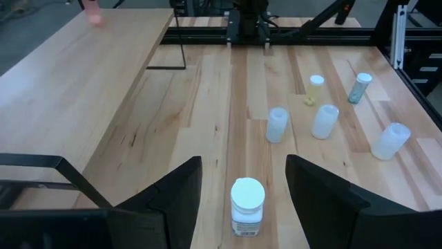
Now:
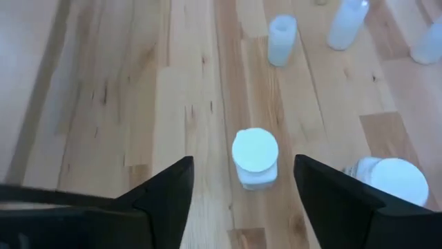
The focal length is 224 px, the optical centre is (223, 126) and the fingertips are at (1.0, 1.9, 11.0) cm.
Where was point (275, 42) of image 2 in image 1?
[272, 125]
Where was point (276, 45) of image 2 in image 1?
[273, 127]
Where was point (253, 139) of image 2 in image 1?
[248, 184]
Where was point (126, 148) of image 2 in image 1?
[141, 183]
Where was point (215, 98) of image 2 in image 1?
[221, 158]
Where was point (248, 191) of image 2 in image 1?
[236, 236]
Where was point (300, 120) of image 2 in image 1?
[284, 184]
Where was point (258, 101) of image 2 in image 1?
[254, 165]
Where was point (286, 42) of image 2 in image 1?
[280, 126]
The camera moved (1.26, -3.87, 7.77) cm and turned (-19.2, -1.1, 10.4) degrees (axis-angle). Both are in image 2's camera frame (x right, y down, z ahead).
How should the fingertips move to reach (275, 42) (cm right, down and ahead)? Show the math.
Match in image 1: (272, 125)
Lens distortion: small
With the camera's turn undone = (272, 125) rotated by (19.2, 1.1, -10.4) degrees = (272, 37)
Parallax in y = 37 - 42 = -5 px, too small to triangulate
Depth: about 27.6 cm
Right of the camera = (x - centre x) * depth / focal length = (275 - 223) * 27.6 / 224 = 6.4 cm
Down from the camera = (y - centre y) * depth / focal length = (42 - 126) * 27.6 / 224 = -10.3 cm
Offset = (right, down, depth) - fingertips = (6.4, -10.3, 27.6) - (1.0, 1.9, 11.0) = (5.4, -12.2, 16.6) cm
Would closing now pinch that exact spot? no
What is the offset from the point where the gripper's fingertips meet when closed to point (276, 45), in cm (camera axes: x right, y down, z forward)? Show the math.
Match in image 1: (273, 127)
Lens distortion: small
With the camera's turn undone = (273, 127) rotated by (19.2, 1.1, -10.4) degrees = (273, 39)
Parallax in y = 39 - 45 = -6 px, too small to triangulate
Depth: about 27.9 cm
Right of the camera = (x - centre x) * depth / focal length = (276 - 223) * 27.9 / 224 = 6.6 cm
Down from the camera = (y - centre y) * depth / focal length = (45 - 126) * 27.9 / 224 = -10.1 cm
Offset = (right, down, depth) - fingertips = (6.6, -10.1, 27.9) - (1.0, 1.9, 11.0) = (5.6, -12.0, 16.9) cm
Would closing now pinch that exact spot? no
